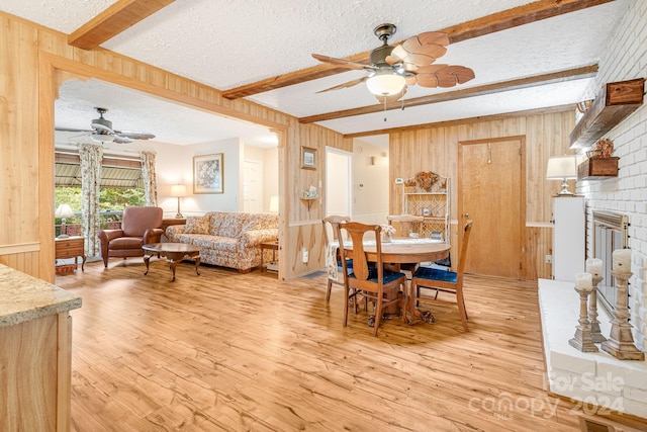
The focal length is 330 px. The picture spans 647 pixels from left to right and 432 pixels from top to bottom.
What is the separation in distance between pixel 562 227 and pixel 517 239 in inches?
54.8

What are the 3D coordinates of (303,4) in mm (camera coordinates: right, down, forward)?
(-129, -1382, 2158)

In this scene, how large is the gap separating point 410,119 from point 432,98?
118 cm

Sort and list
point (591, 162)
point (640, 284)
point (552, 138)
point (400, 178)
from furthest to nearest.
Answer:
point (400, 178)
point (552, 138)
point (591, 162)
point (640, 284)

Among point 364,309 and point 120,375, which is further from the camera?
point 364,309

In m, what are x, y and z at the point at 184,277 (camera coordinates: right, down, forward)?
(-2.15, 0.95, 5.11)

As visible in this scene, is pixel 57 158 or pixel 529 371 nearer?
pixel 529 371

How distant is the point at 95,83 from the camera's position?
367cm

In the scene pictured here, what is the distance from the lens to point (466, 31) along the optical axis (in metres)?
2.34

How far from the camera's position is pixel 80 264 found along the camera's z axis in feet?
19.9

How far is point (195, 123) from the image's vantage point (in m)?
5.72

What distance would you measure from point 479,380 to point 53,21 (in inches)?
151

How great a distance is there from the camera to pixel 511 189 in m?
4.95

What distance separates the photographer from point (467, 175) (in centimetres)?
529

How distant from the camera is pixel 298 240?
5.16m

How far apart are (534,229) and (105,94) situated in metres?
6.01

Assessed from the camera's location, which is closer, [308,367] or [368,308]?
[308,367]

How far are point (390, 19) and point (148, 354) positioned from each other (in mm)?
3049

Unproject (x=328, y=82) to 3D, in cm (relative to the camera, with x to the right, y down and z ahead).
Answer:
(5, -144, 356)

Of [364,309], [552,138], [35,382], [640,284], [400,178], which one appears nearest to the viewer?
[35,382]

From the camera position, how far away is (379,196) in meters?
8.12

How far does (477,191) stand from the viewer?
5195 mm

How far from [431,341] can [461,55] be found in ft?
8.21
